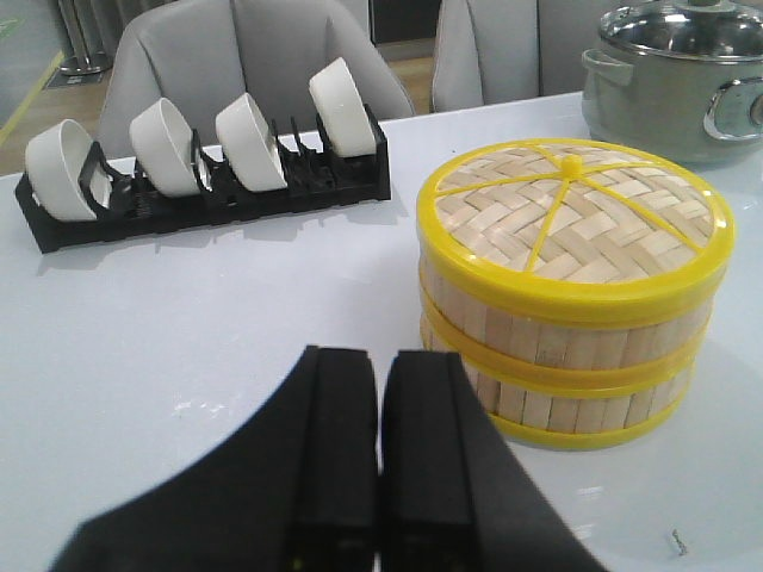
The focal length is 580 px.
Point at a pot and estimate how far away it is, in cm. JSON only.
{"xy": [674, 82], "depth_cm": 68.4}
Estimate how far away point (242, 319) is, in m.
0.55
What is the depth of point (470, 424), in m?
0.09
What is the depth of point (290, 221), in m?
0.69
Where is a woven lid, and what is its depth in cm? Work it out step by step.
Location: (554, 229)
Edges: (420, 221), (732, 241)
Size in the image = sqrt((732 - 420)**2 + (241 - 221)**2) = 313 px
Actual size ~ 20.4 cm
Distance from the camera = focal length * actual size / size in the image = 580 * 20.4 / 313 = 37.8 cm
